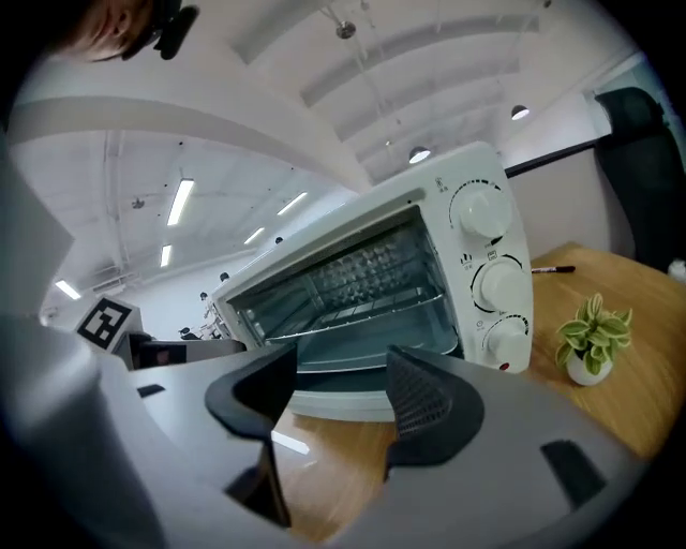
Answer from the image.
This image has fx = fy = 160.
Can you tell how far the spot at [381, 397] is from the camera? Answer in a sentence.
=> The spot at [381, 397] appears at a camera distance of 18.4 centimeters.
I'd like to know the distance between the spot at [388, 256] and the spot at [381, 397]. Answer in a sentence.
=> The spot at [388, 256] and the spot at [381, 397] sit about 28.4 centimeters from each other.
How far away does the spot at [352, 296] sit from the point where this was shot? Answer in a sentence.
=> Relative to the camera, the spot at [352, 296] sits at a depth of 43.2 centimeters.
